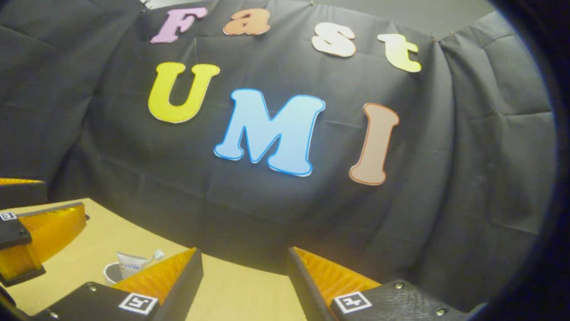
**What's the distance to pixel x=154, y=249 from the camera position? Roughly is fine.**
~0.47 m

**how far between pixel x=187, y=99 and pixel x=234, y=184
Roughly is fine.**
~0.42 m

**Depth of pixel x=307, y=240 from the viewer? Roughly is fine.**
~0.67 m

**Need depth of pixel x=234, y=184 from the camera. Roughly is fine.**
~0.68 m

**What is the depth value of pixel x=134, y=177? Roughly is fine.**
~0.67 m

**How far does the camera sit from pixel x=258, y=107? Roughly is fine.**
~0.72 m

